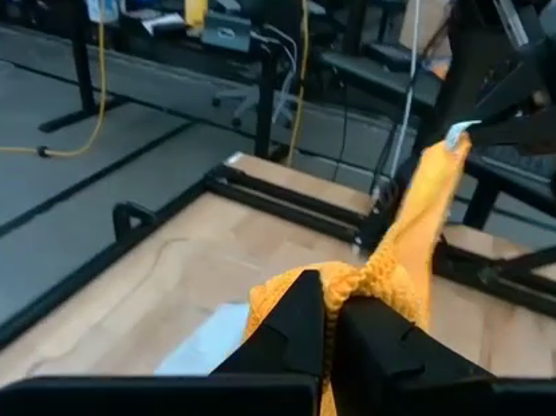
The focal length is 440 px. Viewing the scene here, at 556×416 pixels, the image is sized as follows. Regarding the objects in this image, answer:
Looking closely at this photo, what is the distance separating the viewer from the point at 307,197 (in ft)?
2.688

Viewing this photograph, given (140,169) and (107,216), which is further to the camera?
(140,169)

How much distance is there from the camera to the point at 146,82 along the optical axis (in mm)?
3515

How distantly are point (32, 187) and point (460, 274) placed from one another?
2208 mm

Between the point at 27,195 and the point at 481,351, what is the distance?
2237 millimetres

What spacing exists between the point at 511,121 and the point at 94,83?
3454 millimetres

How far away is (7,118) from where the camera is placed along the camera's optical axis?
283.8 centimetres

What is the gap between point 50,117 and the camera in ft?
9.554

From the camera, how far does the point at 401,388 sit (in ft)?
0.183

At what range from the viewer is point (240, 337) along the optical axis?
0.470 metres

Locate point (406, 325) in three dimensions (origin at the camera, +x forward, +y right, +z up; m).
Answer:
(0.073, 0.022, -0.020)

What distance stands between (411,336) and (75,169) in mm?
2624

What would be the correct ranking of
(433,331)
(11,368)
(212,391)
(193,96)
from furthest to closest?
(193,96), (433,331), (11,368), (212,391)

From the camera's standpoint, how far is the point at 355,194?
0.873 m

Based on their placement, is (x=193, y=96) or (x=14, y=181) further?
(x=193, y=96)

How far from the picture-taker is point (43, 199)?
2.163 m

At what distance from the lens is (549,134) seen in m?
0.270

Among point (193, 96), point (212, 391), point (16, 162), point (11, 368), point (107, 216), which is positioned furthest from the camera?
point (193, 96)

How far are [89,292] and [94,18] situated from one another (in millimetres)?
1925

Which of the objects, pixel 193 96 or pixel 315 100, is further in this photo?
pixel 193 96

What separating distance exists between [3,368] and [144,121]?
105.37 inches

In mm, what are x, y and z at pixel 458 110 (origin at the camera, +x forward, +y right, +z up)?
(542, 228, 123)

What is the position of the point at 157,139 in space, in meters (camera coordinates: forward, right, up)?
(2.804, -0.770, 0.436)
